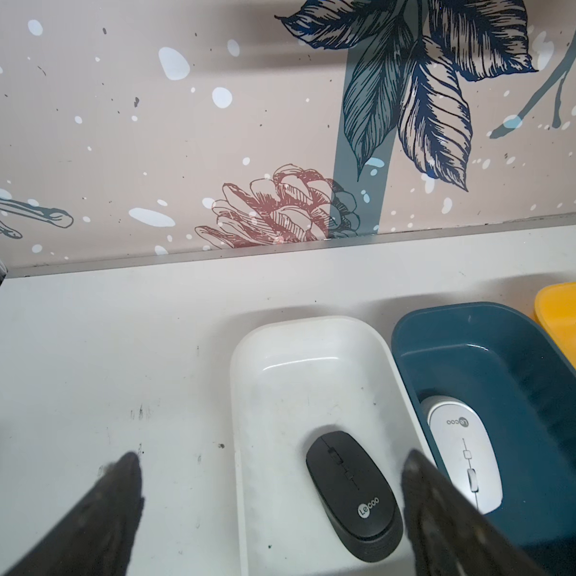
<question>how much do we translate the arm in the plane perpendicular to the gripper's axis to target the black mouse @ x=354, y=488
In centimeters, please. Leave out the unit. Use signs: + is right and up.</question>
<answer>[+7.4, -19.1]</answer>
<question>Does the white tray @ x=315, y=377 appear on the left or right relative to the tool tip?</question>
<answer>right</answer>
<question>Approach-axis distance from fingertips to the white tray @ x=315, y=377, please. In centimeters, please. Leave out the unit.</question>
<answer>22.8</answer>
